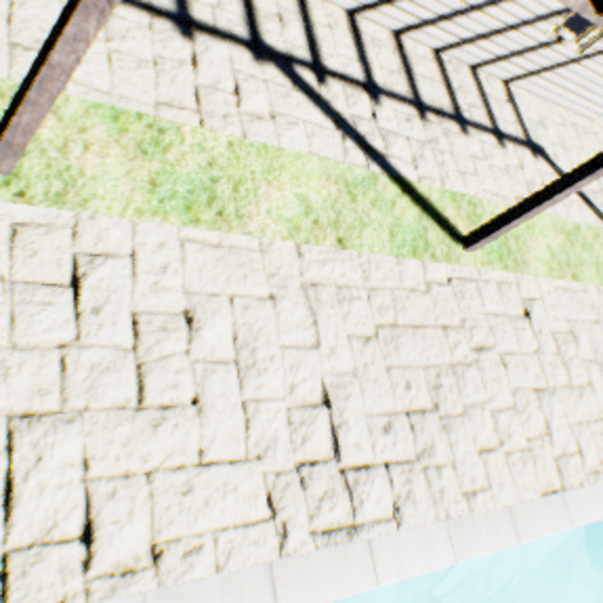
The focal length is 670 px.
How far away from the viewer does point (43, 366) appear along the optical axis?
4185 mm

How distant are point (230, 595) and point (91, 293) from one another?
2.02m

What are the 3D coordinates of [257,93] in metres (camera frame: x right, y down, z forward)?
(-0.41, -2.00, 6.26)

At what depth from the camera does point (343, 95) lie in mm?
7088

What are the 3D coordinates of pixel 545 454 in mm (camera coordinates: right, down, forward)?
(2406, 1464, 6684)

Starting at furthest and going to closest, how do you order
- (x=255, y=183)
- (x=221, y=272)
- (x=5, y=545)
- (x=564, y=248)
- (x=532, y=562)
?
1. (x=532, y=562)
2. (x=564, y=248)
3. (x=255, y=183)
4. (x=221, y=272)
5. (x=5, y=545)

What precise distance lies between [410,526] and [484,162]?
15.9 ft

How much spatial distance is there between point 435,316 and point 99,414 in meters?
3.41

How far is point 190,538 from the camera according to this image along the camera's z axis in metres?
4.33

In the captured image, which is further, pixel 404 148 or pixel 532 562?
pixel 532 562

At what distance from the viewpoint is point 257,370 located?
5063mm

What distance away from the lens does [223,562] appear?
4.39 metres

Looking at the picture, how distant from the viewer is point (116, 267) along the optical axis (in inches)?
185

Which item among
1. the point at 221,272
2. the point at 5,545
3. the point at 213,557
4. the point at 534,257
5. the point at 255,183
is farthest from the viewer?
the point at 534,257

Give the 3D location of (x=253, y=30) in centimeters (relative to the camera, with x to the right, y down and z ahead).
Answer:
(-49, -278, 660)

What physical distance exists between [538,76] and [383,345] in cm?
624

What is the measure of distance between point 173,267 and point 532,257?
16.2ft

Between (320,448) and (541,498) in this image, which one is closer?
(320,448)

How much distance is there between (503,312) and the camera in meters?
7.24

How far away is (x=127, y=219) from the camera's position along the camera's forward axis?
489 centimetres

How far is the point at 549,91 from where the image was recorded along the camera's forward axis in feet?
33.6

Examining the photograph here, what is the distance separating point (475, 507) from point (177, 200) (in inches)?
139
